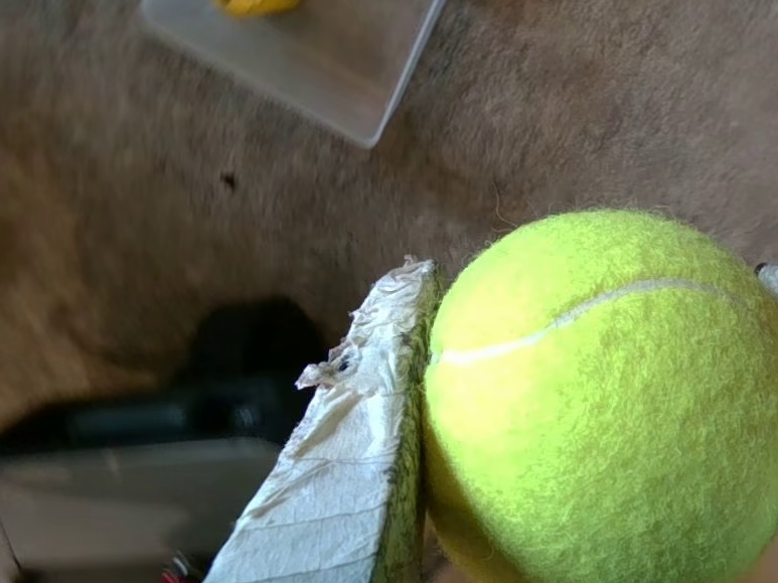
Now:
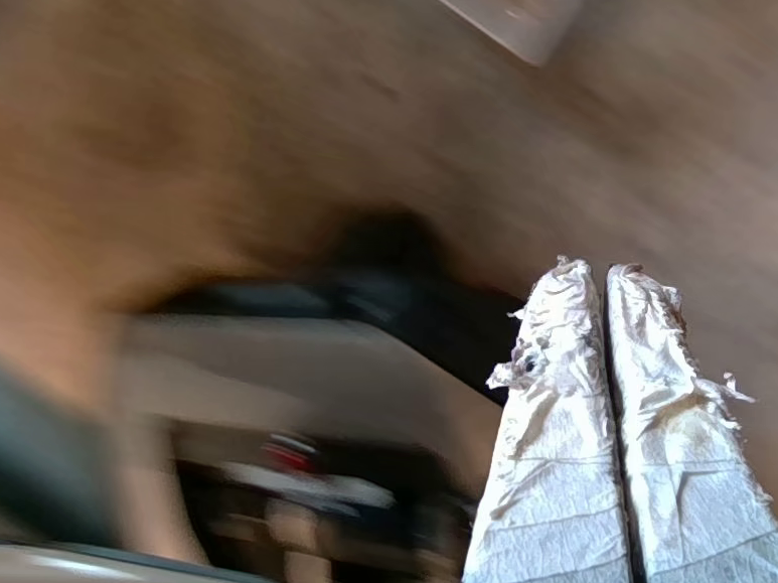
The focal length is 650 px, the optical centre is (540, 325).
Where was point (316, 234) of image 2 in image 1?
[186, 336]
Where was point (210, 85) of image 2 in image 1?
[45, 201]
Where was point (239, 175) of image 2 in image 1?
[91, 289]
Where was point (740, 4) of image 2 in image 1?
[566, 77]
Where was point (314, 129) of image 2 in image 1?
[167, 233]
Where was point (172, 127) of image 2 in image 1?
[6, 248]
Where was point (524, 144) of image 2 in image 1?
[386, 224]
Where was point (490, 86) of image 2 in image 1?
[343, 173]
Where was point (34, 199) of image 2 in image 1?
out of view
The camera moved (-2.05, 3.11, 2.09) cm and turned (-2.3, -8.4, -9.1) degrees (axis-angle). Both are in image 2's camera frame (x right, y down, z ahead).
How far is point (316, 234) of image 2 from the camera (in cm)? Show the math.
Match in image 1: (186, 336)
Lens distortion: small
Corrected for the turn = (186, 336) rotated by (2.3, 8.4, 9.1) degrees = (305, 265)
Shift in y = 265 - 234 = 31 px
Pixels from centre = 265 - 325 = -60 px
Depth = (focal length * move down - pixels from centre * move ahead) / shift = (650 * 3.11 - (-60) * 2.09) / 31 = (2021.5 - (-125.4)) / 31 = 2146.9 / 31 = 69.3 cm
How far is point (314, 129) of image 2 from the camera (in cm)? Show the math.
Match in image 1: (167, 233)
Lens distortion: small
Corrected for the turn = (167, 233) rotated by (2.3, 8.4, 9.1) degrees = (301, 166)
Shift in y = 166 - 129 = 37 px
Pixels from centre = 166 - 325 = -159 px
Depth = (focal length * move down - pixels from centre * move ahead) / shift = (650 * 3.11 - (-159) * 2.09) / 37 = (2021.5 - (-332.31)) / 37 = 2353.81 / 37 = 63.6 cm
